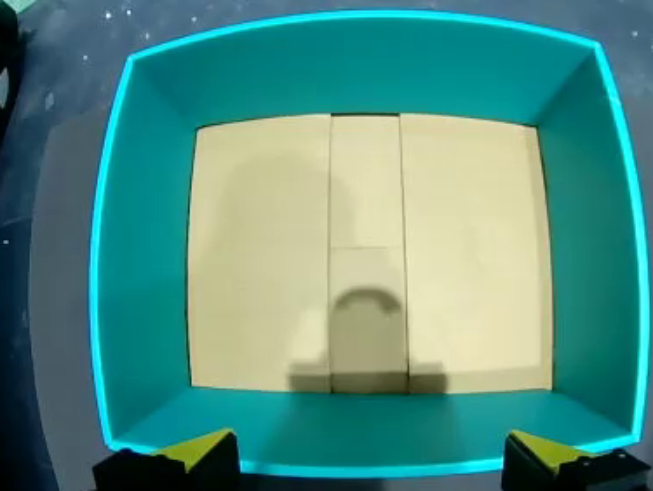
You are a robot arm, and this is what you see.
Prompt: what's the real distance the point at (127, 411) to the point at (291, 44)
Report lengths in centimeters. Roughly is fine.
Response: 30 cm

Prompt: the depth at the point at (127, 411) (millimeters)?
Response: 227 mm

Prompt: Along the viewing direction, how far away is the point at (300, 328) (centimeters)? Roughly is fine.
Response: 33 cm

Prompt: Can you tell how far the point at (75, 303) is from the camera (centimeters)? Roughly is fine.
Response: 37 cm

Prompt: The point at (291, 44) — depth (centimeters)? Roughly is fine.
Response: 25 cm

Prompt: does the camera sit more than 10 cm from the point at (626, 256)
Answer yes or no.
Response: yes

